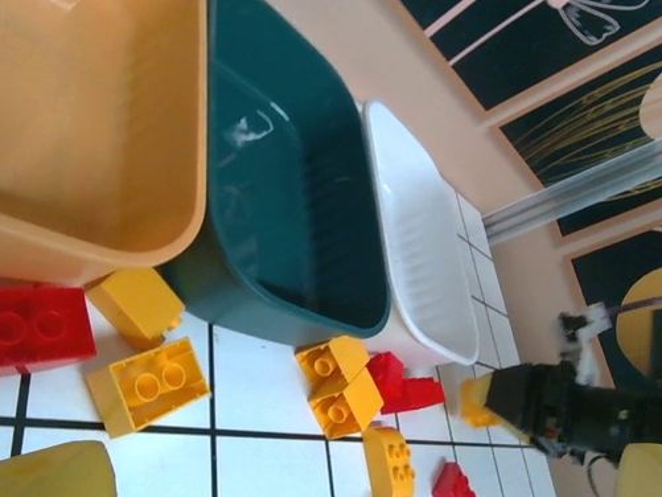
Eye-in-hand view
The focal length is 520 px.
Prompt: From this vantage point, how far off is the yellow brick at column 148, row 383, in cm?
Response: ~24.7 cm

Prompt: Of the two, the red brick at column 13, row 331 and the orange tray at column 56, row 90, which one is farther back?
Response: the orange tray

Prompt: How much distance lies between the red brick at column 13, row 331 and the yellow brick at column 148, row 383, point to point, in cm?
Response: ~6.4 cm

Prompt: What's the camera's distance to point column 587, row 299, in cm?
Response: ~80.0 cm

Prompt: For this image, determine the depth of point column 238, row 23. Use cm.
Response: ~40.0 cm

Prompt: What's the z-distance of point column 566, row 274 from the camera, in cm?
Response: ~83.5 cm

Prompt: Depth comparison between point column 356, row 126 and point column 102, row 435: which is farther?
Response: point column 356, row 126

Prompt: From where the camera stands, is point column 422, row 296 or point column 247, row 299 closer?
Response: point column 247, row 299

